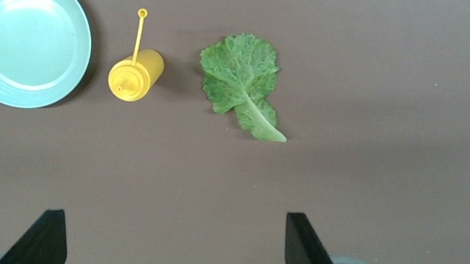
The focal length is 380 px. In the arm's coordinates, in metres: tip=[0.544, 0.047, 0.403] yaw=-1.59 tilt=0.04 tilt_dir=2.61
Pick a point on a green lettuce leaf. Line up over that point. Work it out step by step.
Green lettuce leaf: at (238, 66)
Where the gripper would land: (199, 84)
Gap right in the picture ≈ 0.058 m
Gap up in the picture ≈ 0.030 m
Picture right, in the arm's axes = (cos(yaw), sin(yaw)) = (cos(-1.59), sin(-1.59)) = (-0.019, -1.000)
Picture up, in the arm's axes = (-sin(yaw), cos(yaw)) = (1.000, -0.019)
Move = gap right × picture right + gap up × picture up = 0.058 × (-0.019, -1.000) + 0.030 × (1.000, -0.019) = (0.029, -0.059) m
Goal = tip + move = (0.544, 0.047) + (0.029, -0.059) = (0.573, -0.012) m
Distance to move = √(0.029² + (-0.059)²) = 0.066 m
Lined up before the move (within 0.02 m)? 0.066 ≥ 0.02, so no
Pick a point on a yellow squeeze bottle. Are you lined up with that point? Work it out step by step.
Yellow squeeze bottle: at (134, 75)
Where the gripper would land: (199, 84)
Gap right in the picture ≈ -0.067 m
Gap up in the picture ≈ 0.034 m
Picture right, in the arm's axes = (cos(yaw), sin(yaw)) = (cos(-1.59), sin(-1.59)) = (-0.019, -1.000)
Picture up, in the arm's axes = (-sin(yaw), cos(yaw)) = (1.000, -0.019)
Move = gap right × picture right + gap up × picture up = -0.067 × (-0.019, -1.000) + 0.034 × (1.000, -0.019) = (0.035, 0.066) m
Goal = tip + move = (0.544, 0.047) + (0.035, 0.066) = (0.579, 0.113) m
Distance to move = √(0.035² + 0.066²) = 0.075 m
Lined up (within 0.02 m)? 0.075 ≥ 0.02, so no
